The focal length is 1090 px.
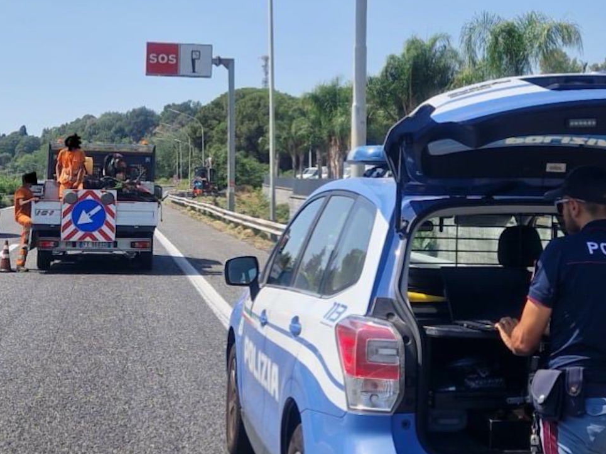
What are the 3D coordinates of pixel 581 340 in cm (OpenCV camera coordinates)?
(85, 35, 335)

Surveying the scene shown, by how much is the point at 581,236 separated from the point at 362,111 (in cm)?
1539

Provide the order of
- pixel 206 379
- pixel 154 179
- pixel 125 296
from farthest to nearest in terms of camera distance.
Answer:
pixel 154 179, pixel 125 296, pixel 206 379

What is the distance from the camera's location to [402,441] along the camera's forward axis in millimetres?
3657

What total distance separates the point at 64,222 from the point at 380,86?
4398cm

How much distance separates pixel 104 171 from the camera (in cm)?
2250

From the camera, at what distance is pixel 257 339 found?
5468 millimetres

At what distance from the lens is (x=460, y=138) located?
373 centimetres

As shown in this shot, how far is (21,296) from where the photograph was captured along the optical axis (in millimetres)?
14081

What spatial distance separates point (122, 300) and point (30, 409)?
6.75 metres

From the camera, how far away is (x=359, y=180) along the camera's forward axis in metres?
4.80

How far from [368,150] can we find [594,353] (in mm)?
1881

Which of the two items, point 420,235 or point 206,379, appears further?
point 206,379

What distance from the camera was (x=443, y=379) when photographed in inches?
167

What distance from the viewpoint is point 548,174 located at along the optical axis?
14.3 feet

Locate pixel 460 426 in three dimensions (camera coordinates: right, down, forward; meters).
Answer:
(0.62, 0.79, 4.25)

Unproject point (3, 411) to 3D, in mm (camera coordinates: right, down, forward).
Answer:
(-2025, 1246, 7274)

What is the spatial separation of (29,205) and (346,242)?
1403 centimetres

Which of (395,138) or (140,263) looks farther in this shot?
(140,263)

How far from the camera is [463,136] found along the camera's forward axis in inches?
146

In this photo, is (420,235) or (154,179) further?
(154,179)

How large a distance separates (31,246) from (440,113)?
50.2ft

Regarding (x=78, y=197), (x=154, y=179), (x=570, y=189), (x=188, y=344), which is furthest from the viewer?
(x=154, y=179)
